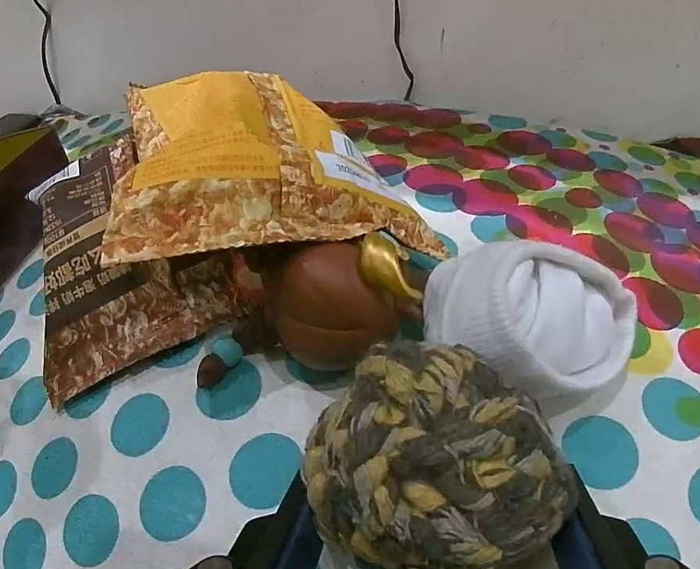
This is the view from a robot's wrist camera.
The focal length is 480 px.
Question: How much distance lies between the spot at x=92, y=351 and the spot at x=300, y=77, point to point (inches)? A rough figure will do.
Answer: 10 inches

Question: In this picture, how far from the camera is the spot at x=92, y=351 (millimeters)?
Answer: 167 millimeters

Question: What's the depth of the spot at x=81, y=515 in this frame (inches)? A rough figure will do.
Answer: 5 inches

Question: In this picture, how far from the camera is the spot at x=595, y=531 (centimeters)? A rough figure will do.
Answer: 7 centimeters

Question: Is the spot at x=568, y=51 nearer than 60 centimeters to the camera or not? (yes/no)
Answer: Yes

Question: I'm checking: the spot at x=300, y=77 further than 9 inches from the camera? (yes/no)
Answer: Yes

